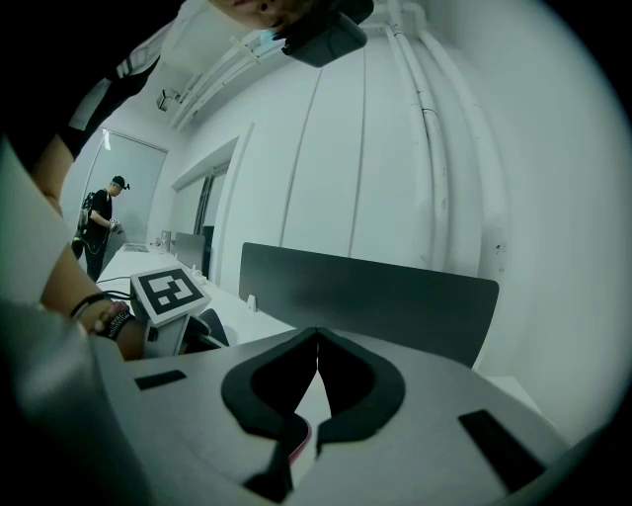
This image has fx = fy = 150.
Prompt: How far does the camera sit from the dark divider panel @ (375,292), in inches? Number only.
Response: 13.2

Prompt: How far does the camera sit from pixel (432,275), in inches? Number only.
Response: 11.1

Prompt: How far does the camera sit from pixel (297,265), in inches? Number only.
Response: 17.0

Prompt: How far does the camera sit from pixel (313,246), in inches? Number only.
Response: 21.5

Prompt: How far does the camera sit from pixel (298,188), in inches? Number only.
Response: 23.2

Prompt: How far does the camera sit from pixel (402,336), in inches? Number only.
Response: 11.8

